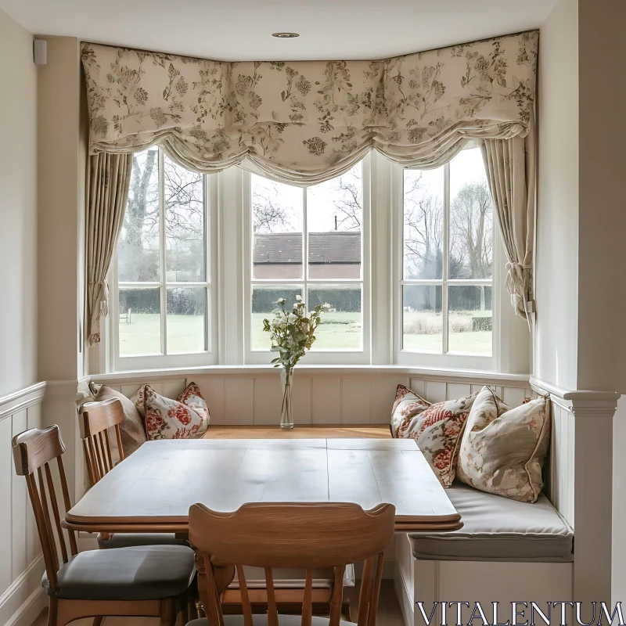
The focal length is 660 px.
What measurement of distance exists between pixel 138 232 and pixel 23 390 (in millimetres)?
1157

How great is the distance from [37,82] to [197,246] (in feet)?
3.95

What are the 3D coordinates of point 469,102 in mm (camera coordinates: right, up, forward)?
(808, 1083, 3426)

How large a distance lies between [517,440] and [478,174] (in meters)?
1.48

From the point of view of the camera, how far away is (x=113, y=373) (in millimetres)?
3664

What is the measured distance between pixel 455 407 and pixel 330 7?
78.6 inches

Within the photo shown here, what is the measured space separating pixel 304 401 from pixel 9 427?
5.26ft

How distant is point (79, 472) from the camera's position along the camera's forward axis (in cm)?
338

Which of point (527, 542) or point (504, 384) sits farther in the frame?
point (504, 384)

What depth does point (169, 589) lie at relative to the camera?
218cm

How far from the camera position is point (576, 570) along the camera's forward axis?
2.76m

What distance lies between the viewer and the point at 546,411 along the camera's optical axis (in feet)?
10.0

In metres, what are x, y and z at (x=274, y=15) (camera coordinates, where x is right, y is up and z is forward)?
(-0.18, 1.36, 3.04)

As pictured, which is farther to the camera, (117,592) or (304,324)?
(304,324)

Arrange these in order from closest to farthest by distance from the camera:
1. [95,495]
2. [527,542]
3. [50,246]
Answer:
[95,495], [527,542], [50,246]

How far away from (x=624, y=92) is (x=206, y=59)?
2146 mm

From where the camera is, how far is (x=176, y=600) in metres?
2.22

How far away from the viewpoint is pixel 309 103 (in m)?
3.71

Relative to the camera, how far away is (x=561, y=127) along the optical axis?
2.94 metres

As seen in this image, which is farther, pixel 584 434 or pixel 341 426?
pixel 341 426

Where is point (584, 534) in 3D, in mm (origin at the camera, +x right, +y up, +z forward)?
(1123, -916, 2754)

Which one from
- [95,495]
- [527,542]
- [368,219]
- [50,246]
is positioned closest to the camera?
[95,495]

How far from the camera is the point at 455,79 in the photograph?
3459 mm
